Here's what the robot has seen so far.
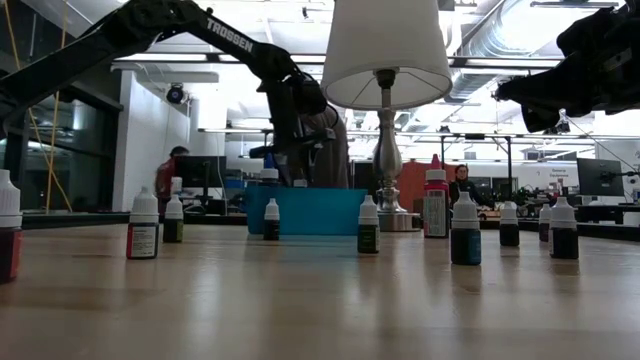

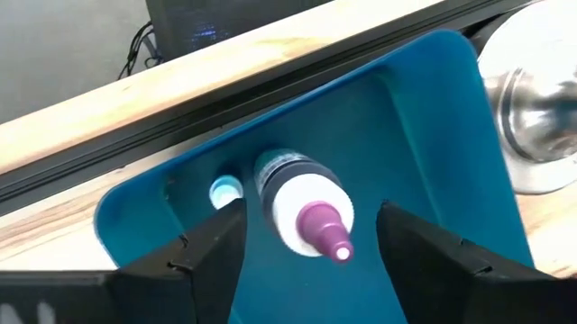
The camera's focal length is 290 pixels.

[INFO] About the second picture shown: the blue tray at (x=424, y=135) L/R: right
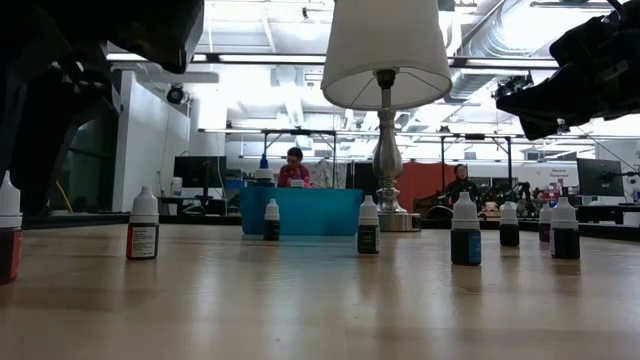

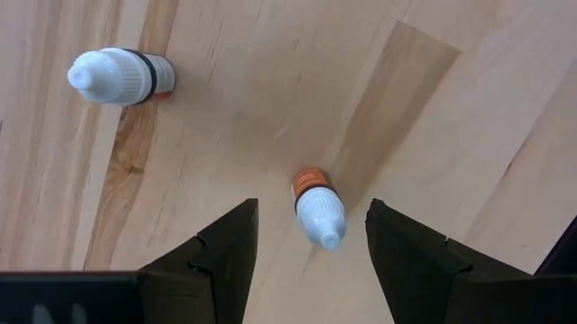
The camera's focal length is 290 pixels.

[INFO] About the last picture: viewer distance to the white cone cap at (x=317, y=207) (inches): 4
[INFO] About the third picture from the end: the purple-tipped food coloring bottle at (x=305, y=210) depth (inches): 4
